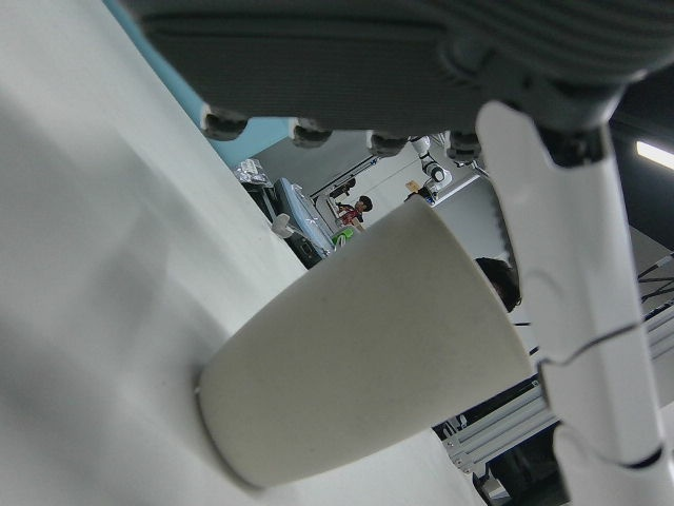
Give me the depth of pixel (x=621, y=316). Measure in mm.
75mm
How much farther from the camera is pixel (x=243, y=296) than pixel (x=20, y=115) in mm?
116mm
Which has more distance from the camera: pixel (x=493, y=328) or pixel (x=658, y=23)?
pixel (x=493, y=328)
